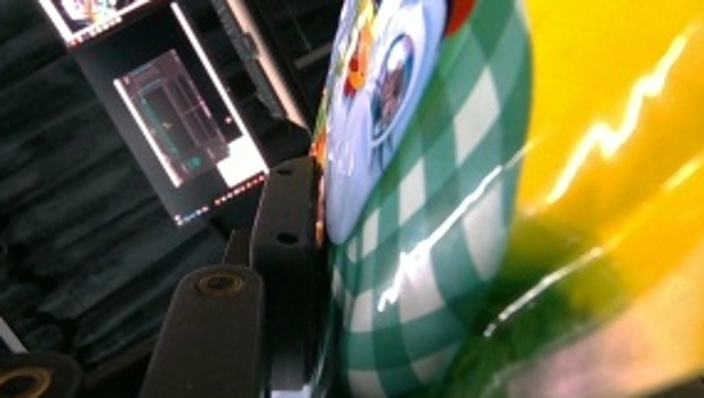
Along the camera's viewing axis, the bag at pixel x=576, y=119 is 5 centimetres out.
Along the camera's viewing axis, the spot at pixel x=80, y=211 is 230 centimetres out.
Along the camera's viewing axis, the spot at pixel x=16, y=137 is 218 centimetres out.
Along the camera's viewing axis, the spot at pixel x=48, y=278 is 235 centimetres out.
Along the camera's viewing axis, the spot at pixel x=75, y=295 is 239 centimetres out.
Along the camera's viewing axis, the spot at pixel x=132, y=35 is 167 centimetres out.
